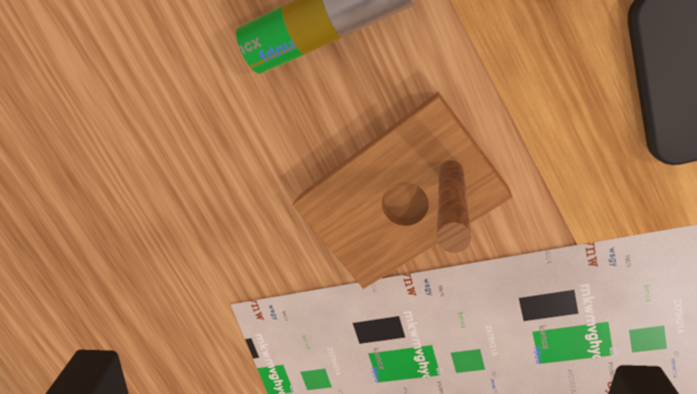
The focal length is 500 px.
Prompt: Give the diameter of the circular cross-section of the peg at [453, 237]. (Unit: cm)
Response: 1 cm

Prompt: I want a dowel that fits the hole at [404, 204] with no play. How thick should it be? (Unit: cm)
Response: 2 cm

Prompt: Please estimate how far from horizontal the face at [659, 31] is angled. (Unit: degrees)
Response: 0°

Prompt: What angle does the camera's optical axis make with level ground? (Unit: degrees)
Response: 67°

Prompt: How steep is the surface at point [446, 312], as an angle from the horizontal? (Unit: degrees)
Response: 0°

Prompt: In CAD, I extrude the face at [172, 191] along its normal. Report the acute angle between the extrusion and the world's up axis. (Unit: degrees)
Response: 0°

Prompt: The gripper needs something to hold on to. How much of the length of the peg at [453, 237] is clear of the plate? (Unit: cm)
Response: 7 cm

